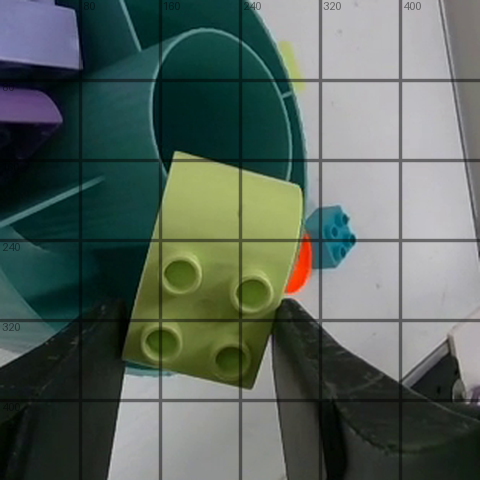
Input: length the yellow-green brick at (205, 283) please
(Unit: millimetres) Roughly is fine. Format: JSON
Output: {"result_mm": 49}
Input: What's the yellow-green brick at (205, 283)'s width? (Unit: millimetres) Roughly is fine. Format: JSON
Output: {"result_mm": 32}
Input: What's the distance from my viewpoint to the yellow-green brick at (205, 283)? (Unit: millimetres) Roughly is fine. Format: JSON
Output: {"result_mm": 134}
